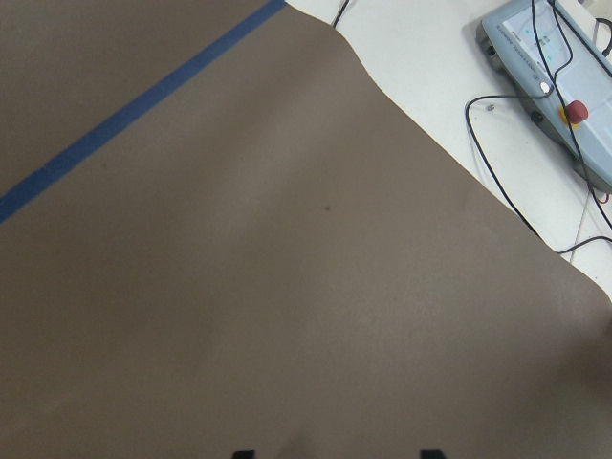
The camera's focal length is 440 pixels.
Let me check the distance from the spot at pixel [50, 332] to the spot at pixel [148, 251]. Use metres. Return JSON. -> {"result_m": 0.057}
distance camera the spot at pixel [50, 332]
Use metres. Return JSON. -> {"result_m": 0.196}
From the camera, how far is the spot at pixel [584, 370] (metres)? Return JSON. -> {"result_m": 0.328}
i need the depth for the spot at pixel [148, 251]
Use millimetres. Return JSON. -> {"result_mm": 226}
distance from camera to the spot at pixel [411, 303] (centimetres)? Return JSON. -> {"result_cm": 28.4}
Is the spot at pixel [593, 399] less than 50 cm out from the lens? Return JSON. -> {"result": true}
